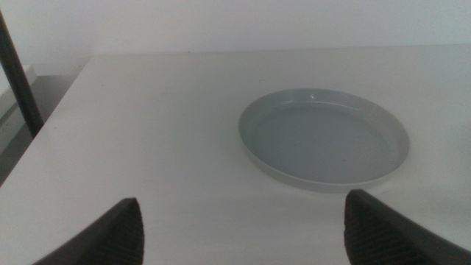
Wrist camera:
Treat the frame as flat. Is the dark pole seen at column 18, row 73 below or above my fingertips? Above.
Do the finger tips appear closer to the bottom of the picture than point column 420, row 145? Yes.
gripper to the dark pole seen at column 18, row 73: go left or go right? Left.
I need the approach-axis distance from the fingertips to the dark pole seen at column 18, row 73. ~27.9 centimeters.
